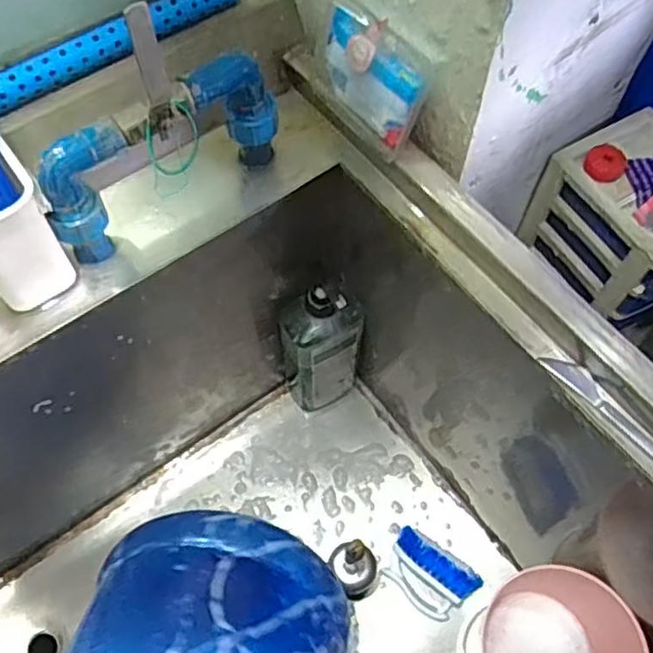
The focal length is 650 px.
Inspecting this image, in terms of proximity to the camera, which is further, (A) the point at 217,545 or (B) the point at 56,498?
(B) the point at 56,498

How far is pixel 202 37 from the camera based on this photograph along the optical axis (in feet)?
1.88

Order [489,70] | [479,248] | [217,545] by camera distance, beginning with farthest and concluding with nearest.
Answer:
1. [217,545]
2. [479,248]
3. [489,70]

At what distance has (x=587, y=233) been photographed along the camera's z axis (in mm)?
690

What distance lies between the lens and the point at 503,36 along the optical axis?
18.05 inches

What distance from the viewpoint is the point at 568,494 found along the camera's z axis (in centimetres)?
84.5

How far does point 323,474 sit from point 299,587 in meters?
0.27

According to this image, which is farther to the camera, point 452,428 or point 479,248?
point 452,428

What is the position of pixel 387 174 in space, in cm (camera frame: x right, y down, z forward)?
(5.3, -13.1, 57.1)

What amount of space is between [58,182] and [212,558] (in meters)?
0.34

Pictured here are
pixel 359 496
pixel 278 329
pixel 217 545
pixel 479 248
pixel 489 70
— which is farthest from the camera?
pixel 359 496

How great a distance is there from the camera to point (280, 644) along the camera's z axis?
526mm

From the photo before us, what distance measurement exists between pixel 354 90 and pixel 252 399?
18.02 inches

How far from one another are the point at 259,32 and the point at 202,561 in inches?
18.64

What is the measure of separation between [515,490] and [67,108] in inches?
26.68

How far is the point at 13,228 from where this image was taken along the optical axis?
17.59 inches

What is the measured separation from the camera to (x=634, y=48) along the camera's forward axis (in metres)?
0.63

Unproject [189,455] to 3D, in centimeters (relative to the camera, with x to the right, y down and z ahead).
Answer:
(-18.0, 17.1, 85.5)

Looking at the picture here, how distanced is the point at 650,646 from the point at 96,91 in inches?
26.77

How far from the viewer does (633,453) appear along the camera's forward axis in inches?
18.29

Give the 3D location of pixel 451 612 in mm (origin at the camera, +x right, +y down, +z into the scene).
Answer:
(148, 337, 758)

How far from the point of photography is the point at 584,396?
48.1cm

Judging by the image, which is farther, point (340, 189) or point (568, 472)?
point (568, 472)
